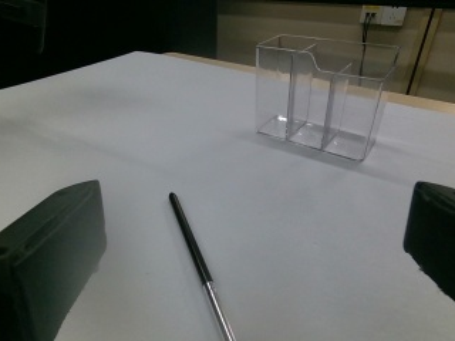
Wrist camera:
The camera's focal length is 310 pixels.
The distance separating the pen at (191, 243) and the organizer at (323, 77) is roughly 19.5 centimetres.
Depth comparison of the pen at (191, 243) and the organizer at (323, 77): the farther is the organizer.
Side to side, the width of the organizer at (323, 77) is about 12.8 centimetres.
